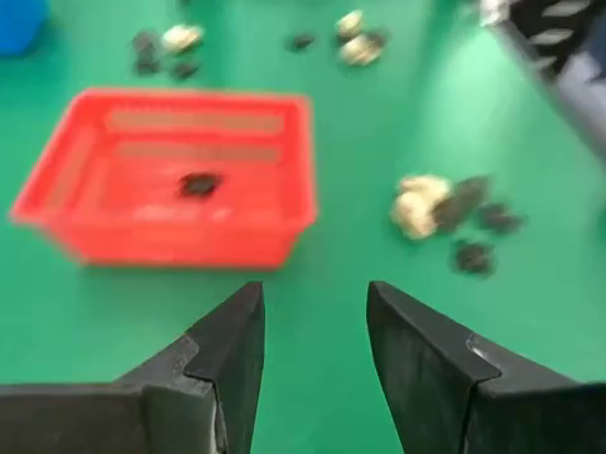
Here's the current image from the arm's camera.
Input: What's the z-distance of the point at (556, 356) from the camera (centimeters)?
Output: approximately 22.5cm
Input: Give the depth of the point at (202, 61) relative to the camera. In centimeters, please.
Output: approximately 38.9cm
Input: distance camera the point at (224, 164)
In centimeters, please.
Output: approximately 29.7cm
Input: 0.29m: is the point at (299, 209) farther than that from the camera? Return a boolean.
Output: false
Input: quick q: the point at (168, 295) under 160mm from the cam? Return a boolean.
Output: false
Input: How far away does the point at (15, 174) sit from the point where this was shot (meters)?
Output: approximately 0.272m
